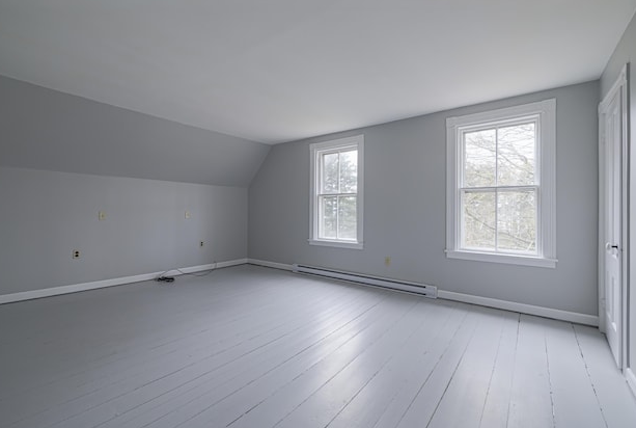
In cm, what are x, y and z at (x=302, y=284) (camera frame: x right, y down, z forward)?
(-24, 108, 466)

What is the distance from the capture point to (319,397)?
6.12 ft

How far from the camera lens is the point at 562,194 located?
3.12 meters

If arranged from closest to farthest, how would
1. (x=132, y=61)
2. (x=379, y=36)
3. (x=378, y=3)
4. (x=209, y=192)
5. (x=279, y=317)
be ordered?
(x=378, y=3), (x=379, y=36), (x=132, y=61), (x=279, y=317), (x=209, y=192)

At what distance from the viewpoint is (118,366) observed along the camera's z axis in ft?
7.27

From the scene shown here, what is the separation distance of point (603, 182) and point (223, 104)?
406cm

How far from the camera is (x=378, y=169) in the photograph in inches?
177

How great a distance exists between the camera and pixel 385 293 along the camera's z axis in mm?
4131

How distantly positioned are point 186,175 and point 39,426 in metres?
4.20

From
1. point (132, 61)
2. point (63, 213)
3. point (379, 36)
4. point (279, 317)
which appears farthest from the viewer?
point (63, 213)

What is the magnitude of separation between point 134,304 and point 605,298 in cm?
495

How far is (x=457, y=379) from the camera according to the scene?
6.79ft

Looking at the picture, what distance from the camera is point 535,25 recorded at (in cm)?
209

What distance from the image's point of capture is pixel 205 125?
4558 mm

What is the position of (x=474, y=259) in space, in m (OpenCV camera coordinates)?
(1.89, 0.54, 3.64)

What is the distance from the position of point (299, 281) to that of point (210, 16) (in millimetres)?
3748

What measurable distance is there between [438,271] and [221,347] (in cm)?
277

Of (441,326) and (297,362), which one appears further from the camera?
(441,326)

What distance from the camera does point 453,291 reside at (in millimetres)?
3799

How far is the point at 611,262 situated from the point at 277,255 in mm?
4678

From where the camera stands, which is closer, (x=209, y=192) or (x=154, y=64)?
(x=154, y=64)

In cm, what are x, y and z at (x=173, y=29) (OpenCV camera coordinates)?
(-103, -132, 215)

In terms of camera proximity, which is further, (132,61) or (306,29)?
(132,61)
